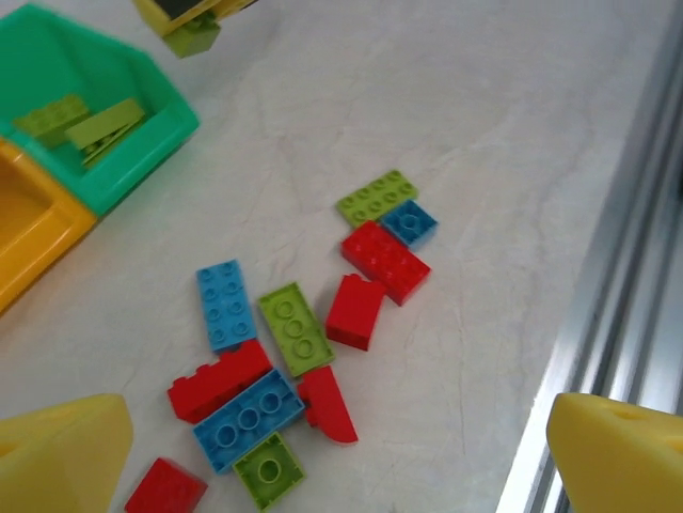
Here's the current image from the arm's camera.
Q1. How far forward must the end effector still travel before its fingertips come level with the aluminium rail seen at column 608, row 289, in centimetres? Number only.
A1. 20.9

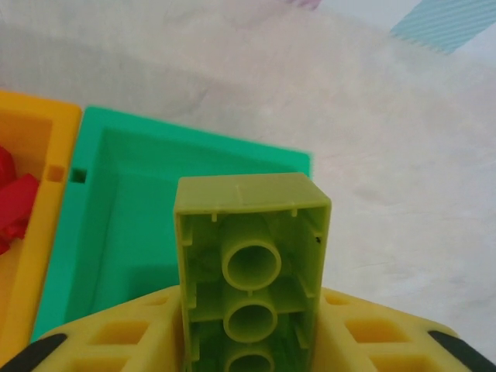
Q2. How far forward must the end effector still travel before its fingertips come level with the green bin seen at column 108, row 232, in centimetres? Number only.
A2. 10.0

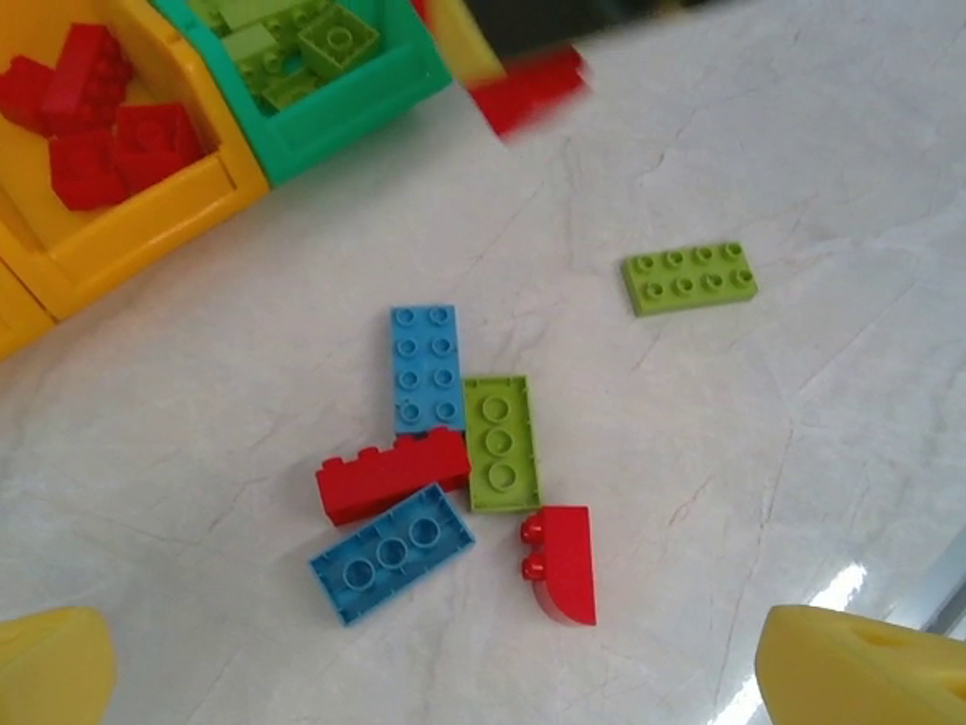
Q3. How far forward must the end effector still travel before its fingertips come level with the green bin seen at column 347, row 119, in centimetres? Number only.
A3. 29.3

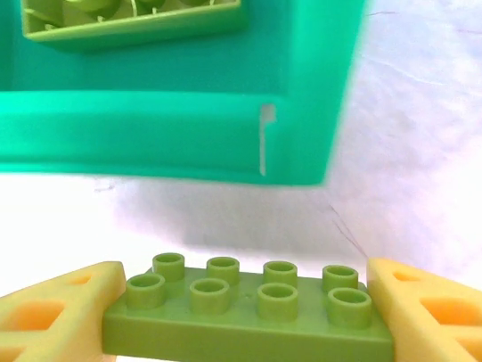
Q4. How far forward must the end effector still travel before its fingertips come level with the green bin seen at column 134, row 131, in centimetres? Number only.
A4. 0.7

